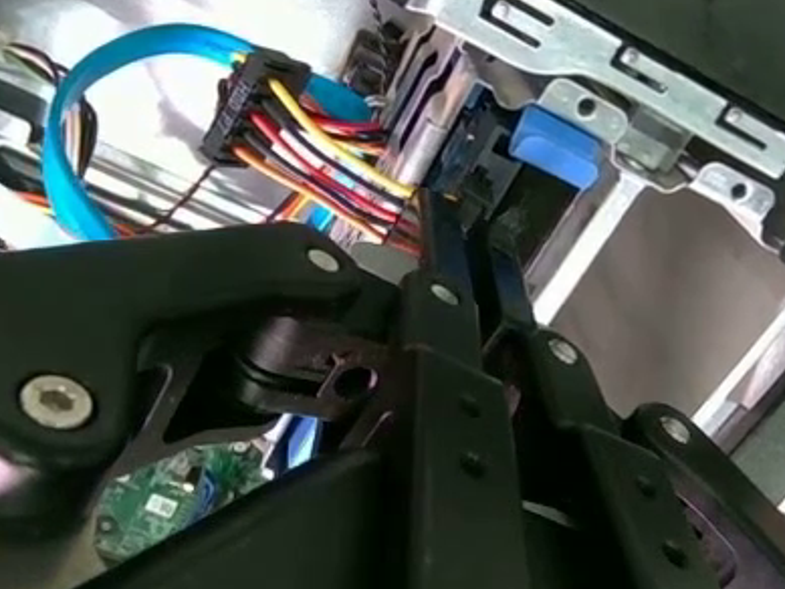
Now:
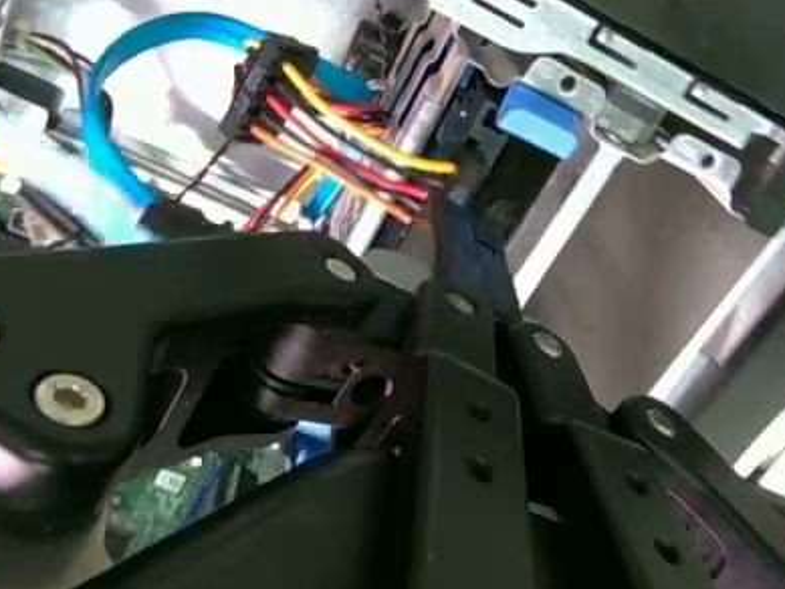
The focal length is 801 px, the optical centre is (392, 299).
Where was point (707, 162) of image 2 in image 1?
[738, 192]
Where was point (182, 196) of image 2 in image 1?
[173, 212]
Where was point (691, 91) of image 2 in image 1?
[723, 117]
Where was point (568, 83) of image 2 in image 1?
[586, 106]
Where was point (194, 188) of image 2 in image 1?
[185, 204]
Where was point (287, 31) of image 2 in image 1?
[277, 45]
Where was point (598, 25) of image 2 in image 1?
[622, 44]
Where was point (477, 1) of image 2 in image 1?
[487, 17]
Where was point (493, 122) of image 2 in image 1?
[505, 149]
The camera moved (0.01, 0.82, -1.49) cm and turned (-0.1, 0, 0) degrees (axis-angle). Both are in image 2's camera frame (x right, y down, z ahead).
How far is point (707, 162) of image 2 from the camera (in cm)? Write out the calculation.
In image 1: (738, 192)
Lens distortion: small
Without the rotation = (738, 192) rotated by (0.1, 0, 0) degrees = (738, 191)
Disparity in x = 738 − 707 = 31 px
Pixels from centre = 738 − 392 = 346 px
Depth = (focal length × move right − pixels from centre × move ahead) / disparity = (801 × 0.01 − 346 × (-1.49)) / 31 = (8.01 − (-515.54)) / 31 = 523.55 / 31 = 16.9 cm
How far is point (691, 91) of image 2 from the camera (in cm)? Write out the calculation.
In image 1: (723, 117)
Lens distortion: small
Without the rotation = (723, 117) rotated by (0.1, 0, 0) degrees = (723, 116)
Disparity in x = 723 − 691 = 32 px
Pixels from centre = 723 − 392 = 331 px
Depth = (focal length × move right − pixels from centre × move ahead) / disparity = (801 × 0.01 − 331 × (-1.49)) / 32 = (8.01 − (-493.19)) / 32 = 501.2 / 32 = 15.7 cm
